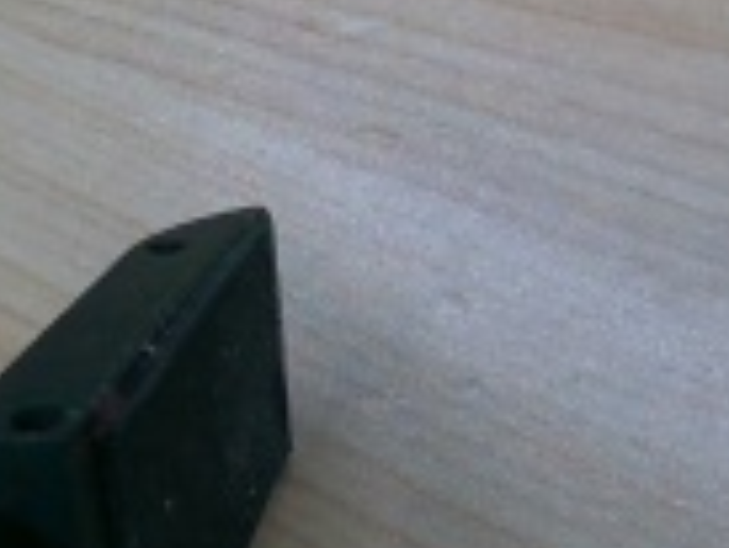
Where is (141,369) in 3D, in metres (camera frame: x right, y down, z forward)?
(-0.013, 0.006, 0.072)

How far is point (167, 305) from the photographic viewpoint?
78 mm

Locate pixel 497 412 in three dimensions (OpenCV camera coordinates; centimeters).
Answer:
(1.2, 1.3, 10.6)

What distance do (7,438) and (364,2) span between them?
7.7 centimetres

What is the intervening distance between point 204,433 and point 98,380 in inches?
0.41

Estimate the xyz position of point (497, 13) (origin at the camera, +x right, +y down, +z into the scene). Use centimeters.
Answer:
(1.5, -2.9, 12.6)

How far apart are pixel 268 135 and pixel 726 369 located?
0.173ft

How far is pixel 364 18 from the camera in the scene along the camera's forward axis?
0.129 m

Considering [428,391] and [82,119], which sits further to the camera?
[82,119]

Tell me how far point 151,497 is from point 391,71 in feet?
0.215

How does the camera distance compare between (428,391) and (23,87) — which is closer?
(428,391)

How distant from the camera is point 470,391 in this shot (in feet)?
0.351

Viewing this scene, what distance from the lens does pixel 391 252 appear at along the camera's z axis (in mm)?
115

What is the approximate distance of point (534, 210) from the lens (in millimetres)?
115

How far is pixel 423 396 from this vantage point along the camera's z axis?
0.108 m

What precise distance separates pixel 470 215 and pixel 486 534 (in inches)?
1.26

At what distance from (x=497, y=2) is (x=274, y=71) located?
0.025 metres

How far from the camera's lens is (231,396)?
0.272 ft

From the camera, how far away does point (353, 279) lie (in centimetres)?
11.4

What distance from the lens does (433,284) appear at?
0.369ft
